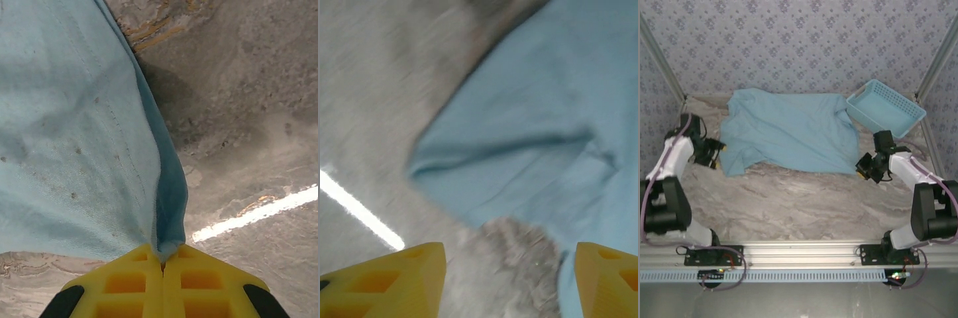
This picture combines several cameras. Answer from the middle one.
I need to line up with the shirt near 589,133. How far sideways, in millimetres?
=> Probably 66 mm to the right.
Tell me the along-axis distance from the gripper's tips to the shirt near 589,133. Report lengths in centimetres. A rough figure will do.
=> Around 13 cm to go.
